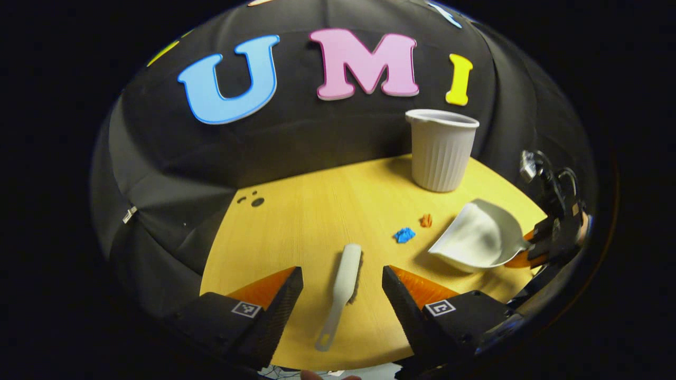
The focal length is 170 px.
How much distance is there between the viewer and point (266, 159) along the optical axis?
569 mm

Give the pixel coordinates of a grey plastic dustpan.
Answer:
[478,240]

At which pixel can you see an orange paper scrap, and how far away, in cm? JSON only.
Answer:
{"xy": [425, 220], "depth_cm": 41.1}

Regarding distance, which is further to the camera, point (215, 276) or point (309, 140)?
point (309, 140)

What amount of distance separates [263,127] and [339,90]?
0.276 metres

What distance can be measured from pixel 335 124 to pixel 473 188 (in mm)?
586

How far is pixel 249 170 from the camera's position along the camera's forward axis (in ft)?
1.911

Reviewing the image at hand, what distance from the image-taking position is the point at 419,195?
519mm

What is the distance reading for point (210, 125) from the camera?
39.7 cm

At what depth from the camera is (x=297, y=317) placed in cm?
24.6

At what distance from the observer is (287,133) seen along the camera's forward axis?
20.21 inches

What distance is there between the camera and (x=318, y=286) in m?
0.310

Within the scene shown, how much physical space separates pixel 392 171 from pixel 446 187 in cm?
23.7

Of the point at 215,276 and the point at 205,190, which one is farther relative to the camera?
the point at 205,190

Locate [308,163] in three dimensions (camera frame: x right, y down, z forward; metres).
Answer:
(-0.111, -0.130, 0.628)

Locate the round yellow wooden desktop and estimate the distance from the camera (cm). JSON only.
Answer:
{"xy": [306, 211], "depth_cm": 52.8}

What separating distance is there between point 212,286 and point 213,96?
626 mm

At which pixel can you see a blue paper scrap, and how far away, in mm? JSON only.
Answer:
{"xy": [404, 235], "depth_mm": 381}

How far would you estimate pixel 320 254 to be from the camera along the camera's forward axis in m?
0.384

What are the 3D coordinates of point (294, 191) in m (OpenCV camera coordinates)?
(-0.167, -0.009, 0.633)

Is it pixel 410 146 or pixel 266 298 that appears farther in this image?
pixel 410 146
